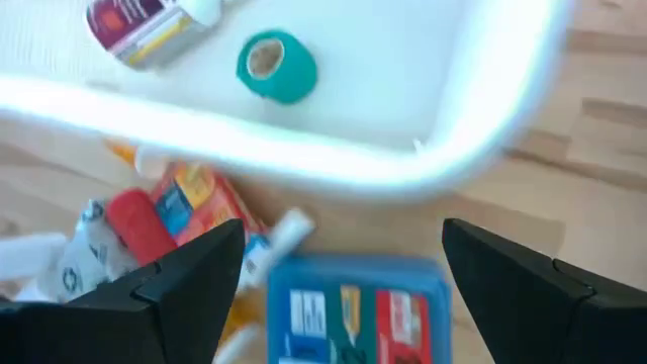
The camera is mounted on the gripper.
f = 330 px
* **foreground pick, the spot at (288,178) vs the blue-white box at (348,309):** the blue-white box at (348,309)
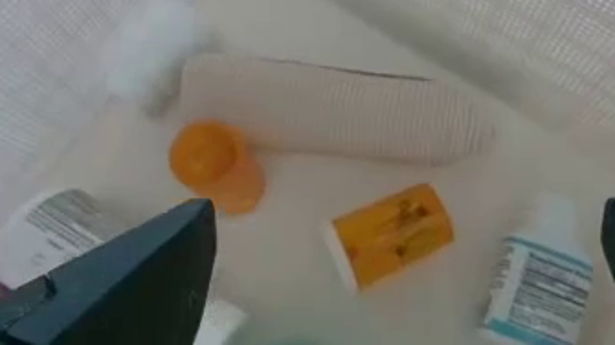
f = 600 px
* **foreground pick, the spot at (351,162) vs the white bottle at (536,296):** the white bottle at (536,296)
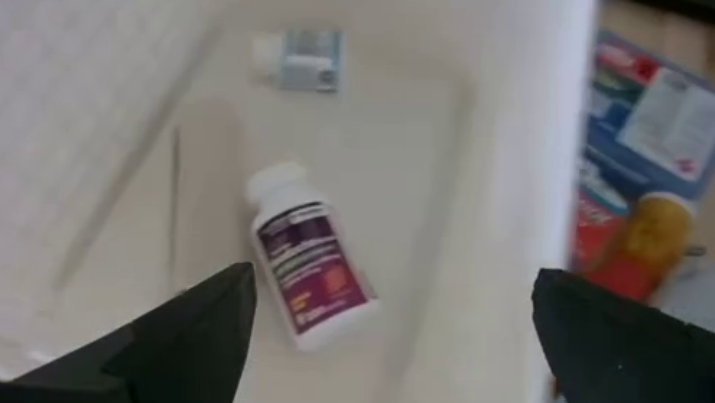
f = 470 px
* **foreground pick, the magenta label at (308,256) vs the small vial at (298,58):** the magenta label
